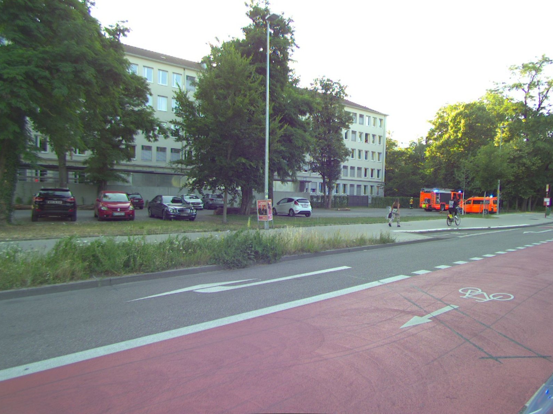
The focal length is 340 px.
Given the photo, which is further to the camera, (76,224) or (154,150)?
(154,150)

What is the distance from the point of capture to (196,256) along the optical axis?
26.0 ft

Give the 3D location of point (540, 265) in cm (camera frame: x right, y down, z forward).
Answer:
(636, 136, 802)

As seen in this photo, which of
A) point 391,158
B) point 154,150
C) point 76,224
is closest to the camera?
point 76,224

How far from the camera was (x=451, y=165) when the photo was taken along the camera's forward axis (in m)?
60.4

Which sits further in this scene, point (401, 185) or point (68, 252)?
point (401, 185)

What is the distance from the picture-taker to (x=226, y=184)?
52.6 ft

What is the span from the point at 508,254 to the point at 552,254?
4.11 feet

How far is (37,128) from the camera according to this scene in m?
16.5

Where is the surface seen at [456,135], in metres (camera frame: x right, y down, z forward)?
(30.90, -11.88, 57.51)

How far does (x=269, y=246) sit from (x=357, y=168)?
2244 inches

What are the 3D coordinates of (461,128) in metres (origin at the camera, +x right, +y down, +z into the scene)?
(31.80, -13.00, 57.57)

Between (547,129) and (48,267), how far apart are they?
5486 centimetres

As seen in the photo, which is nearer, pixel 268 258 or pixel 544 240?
pixel 268 258

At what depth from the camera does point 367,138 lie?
64933 millimetres

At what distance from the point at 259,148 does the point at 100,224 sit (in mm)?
7689

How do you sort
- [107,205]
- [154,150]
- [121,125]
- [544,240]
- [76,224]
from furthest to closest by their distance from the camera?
[154,150] > [121,125] > [107,205] > [76,224] > [544,240]

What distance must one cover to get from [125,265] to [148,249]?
20.2 inches

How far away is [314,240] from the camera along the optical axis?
398 inches

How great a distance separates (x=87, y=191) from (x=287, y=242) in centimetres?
2912

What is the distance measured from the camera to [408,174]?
2350 inches

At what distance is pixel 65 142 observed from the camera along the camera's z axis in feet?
49.9

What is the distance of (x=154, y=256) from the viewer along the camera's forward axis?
757 centimetres
